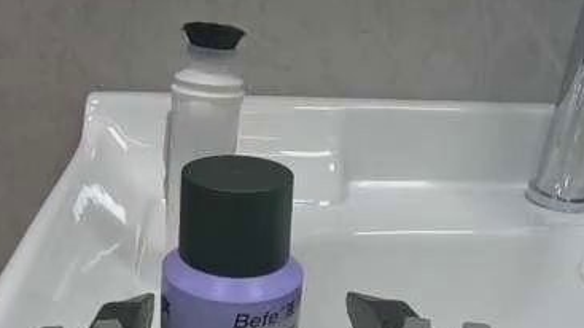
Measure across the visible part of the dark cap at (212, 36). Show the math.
Actual span ≈ 2.7 cm
Edges: (186, 34), (238, 38)
Span in the image = √((238 - 186)² + (38 - 34)²) = 52 px
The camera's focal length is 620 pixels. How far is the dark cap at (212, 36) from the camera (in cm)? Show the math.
Distance = focal length · actual span / span in the image = 620 · 2.7 / 52 = 32.2 cm
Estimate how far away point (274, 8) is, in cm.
51.0
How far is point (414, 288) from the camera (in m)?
0.448
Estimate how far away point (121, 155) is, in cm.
47.9
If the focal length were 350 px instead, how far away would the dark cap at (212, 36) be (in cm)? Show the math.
Distance = focal length · actual span / span in the image = 350 · 2.7 / 52 = 18.2 cm
